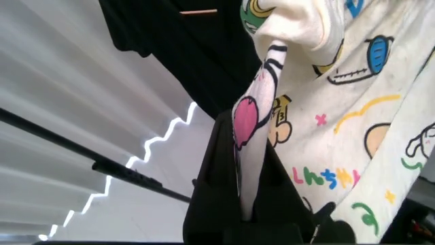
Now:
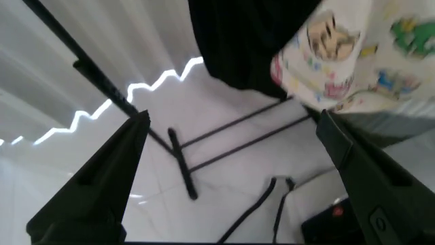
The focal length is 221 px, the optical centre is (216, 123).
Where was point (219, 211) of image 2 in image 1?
out of view
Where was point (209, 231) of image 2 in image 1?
out of view
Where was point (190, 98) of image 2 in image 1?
[201, 138]
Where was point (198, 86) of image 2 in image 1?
[205, 125]
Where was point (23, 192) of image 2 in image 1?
out of view
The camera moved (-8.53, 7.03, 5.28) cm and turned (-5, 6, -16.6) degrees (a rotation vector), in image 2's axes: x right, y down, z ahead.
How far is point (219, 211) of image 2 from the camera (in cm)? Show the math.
Same point in image 1: out of view, so can't triangulate
Depth by eye: about 99.4 cm
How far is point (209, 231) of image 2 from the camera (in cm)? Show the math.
Same point in image 1: out of view, so can't triangulate
Depth by eye: about 96.5 cm
